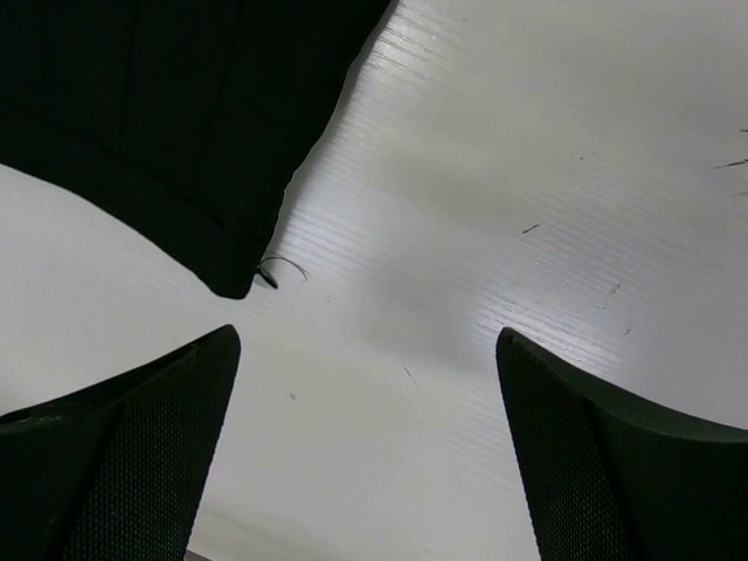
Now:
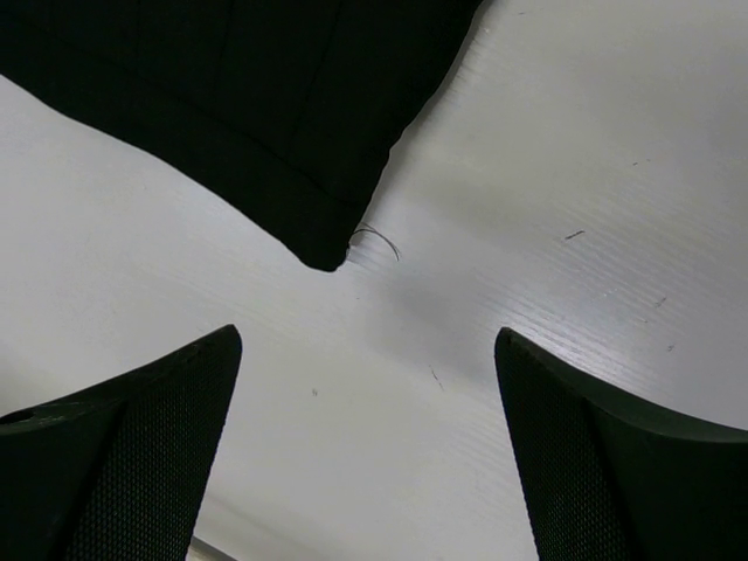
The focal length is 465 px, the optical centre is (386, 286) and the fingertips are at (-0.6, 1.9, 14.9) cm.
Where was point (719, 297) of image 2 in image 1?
[669, 281]
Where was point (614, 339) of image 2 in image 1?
[575, 326]
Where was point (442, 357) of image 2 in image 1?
[413, 353]
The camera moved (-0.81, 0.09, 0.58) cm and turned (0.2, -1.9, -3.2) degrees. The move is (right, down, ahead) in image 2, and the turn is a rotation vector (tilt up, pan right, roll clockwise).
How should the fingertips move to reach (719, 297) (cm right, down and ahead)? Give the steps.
Match in image 1: (669, 281)
Lens distortion: small
Without the rotation = (669, 281) rotated by (-0.2, 1.9, 3.2) degrees = (690, 299)
Shift in x = 690 - 719 = -29 px
Pixels from centre = 690 - 386 = 304 px
Depth = (focal length · move right - pixels from centre · move ahead) / shift = (465 · (-0.81) - 304 · 0.58) / (-29) = (-376.65 - 176.32) / (-29) = -552.97 / (-29) = 19.1 cm
Right of the camera = (x - centre x) · depth / focal length = (719 - 386) · 19.1 / 465 = 13.7 cm
Down from the camera = (y - centre y) · depth / focal length = (297 - 286) · 19.1 / 465 = 0.5 cm
Offset = (right, down, depth) - fingertips = (13.7, 0.5, 19.1) - (-0.6, 1.9, 14.9) = (14.3, -1.4, 4.2) cm
Between the fingers? no
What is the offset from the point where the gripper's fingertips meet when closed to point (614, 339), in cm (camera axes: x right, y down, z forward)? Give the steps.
Match in image 1: (575, 326)
Lens distortion: small
Without the rotation = (575, 326) rotated by (-0.2, 1.9, 3.2) degrees = (591, 339)
Shift in x = 591 - 614 = -23 px
Pixels from centre = 591 - 386 = 205 px
Depth = (focal length · move right - pixels from centre · move ahead) / shift = (465 · (-0.81) - 205 · 0.58) / (-23) = (-376.65 - 118.9) / (-23) = -495.55 / (-23) = 21.5 cm
Right of the camera = (x - centre x) · depth / focal length = (614 - 386) · 21.5 / 465 = 10.5 cm
Down from the camera = (y - centre y) · depth / focal length = (339 - 286) · 21.5 / 465 = 2.5 cm
Offset = (right, down, depth) - fingertips = (10.5, 2.5, 21.5) - (-0.6, 1.9, 14.9) = (11.1, 0.6, 6.6) cm
Between the fingers? no
